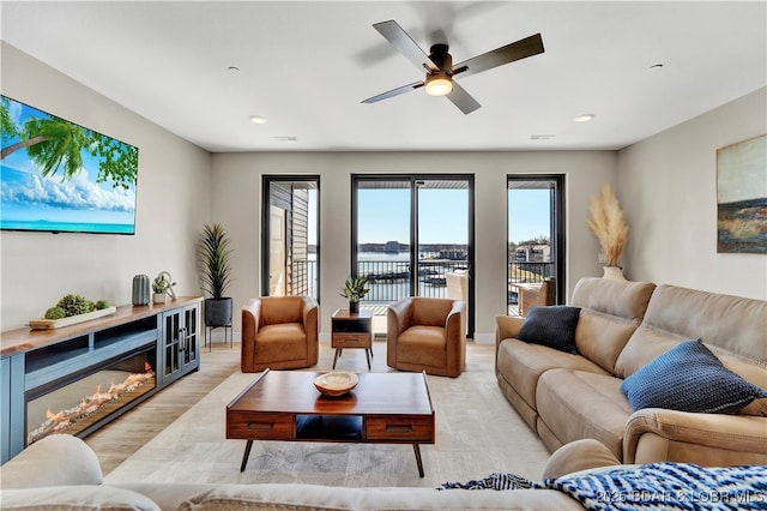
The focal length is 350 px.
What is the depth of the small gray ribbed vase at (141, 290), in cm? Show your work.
Endpoints: (141, 274), (140, 306)
True size: about 29.1 cm
Size in pixels = sqrt((141 - 140)^2 + (306 - 274)^2) = 32 px
Distance from the camera = focal length * true size / size in pixels = 350 * 29.1 / 32 = 318.3 cm
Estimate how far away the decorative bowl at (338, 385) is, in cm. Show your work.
Endpoints: (313, 384), (358, 384)
True size: about 28.4 cm
Size in pixels = 358 - 313 = 45 px
Distance from the camera = focal length * true size / size in pixels = 350 * 28.4 / 45 = 220.9 cm
